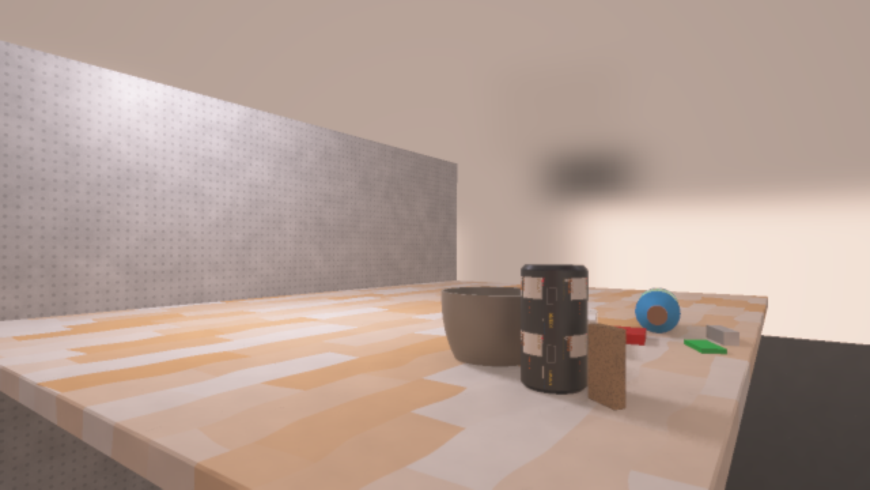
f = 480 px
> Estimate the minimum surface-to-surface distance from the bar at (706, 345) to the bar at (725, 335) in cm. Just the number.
2
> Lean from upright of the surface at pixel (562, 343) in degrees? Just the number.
0
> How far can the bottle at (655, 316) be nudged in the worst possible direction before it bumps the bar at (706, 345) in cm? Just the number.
5
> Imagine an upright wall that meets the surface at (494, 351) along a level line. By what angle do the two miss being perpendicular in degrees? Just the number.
70
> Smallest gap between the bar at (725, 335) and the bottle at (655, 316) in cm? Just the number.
4
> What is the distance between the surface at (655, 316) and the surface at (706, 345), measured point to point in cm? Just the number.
10
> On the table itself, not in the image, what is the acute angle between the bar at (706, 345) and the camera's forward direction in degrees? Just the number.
8
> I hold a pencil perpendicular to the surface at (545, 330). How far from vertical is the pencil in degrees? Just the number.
90
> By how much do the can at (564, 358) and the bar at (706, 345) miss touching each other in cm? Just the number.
25
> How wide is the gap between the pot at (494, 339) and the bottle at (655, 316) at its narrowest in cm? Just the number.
24
